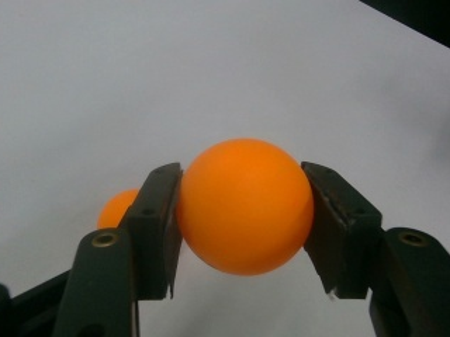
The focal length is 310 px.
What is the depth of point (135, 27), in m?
0.294
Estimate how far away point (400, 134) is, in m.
0.279
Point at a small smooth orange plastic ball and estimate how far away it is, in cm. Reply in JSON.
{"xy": [245, 204], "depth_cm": 6.9}
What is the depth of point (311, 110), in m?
0.274
